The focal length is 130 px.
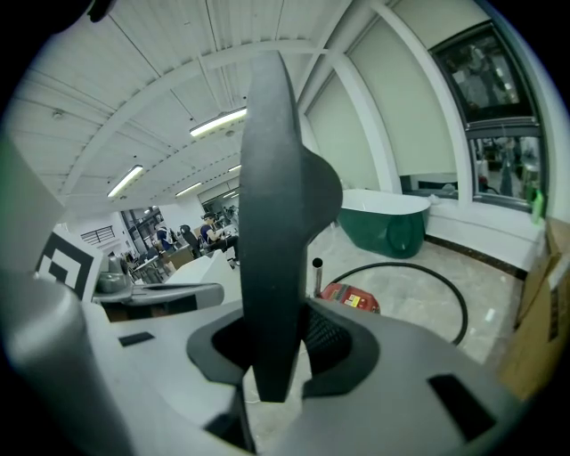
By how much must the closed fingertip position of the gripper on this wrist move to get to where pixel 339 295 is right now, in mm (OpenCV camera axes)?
(258, 252, 463)

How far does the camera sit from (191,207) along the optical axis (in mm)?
4745

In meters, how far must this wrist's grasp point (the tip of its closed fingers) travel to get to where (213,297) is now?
0.083

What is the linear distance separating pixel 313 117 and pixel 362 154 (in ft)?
5.180

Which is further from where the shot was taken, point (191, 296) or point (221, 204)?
point (221, 204)

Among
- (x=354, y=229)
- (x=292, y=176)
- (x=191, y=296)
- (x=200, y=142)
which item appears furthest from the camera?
(x=200, y=142)

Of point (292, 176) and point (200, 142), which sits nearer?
point (292, 176)

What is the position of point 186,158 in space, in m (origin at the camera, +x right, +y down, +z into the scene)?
(-2.667, -1.934, 2.869)

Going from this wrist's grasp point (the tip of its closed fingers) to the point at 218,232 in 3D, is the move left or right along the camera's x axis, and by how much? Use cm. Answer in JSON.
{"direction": "left", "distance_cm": 126.9}

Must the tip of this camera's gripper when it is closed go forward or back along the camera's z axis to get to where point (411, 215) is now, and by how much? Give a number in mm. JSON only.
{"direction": "forward", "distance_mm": 777}

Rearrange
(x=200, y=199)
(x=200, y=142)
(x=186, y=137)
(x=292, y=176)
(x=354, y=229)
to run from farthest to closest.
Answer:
(x=200, y=199) > (x=200, y=142) > (x=186, y=137) > (x=354, y=229) > (x=292, y=176)

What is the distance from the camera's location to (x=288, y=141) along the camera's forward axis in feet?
0.204

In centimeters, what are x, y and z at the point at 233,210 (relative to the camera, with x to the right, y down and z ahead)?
(-210.3, -78.2, 518.2)

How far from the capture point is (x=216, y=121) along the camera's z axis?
5.674 feet

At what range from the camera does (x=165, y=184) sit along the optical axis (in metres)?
3.566

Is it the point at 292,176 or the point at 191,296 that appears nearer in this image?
the point at 292,176

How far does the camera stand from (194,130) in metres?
1.681

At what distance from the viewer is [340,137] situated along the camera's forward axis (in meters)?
2.014

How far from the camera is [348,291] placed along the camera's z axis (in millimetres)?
590

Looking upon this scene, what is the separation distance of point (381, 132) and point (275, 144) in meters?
1.996

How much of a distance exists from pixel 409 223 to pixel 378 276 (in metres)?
0.550

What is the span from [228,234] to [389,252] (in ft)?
8.464

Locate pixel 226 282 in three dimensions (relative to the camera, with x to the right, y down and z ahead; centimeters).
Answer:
(-70.6, 62.9, 146.6)

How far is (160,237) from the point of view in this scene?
9.356ft

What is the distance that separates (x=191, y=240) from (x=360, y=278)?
103.64 inches

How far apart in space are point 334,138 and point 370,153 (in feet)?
2.897

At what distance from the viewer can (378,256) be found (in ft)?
4.249
